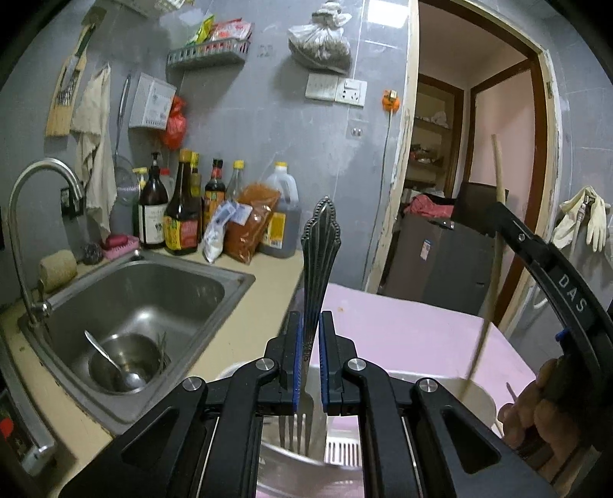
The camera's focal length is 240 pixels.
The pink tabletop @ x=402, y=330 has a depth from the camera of 39.5 centimeters.
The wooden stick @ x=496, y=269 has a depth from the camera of 12.6 centimeters.
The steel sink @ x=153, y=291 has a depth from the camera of 49.8 centimeters.
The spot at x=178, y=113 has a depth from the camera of 55.0 centimeters.
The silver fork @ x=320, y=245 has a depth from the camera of 10.7 centimeters.
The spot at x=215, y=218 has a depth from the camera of 55.6 centimeters.
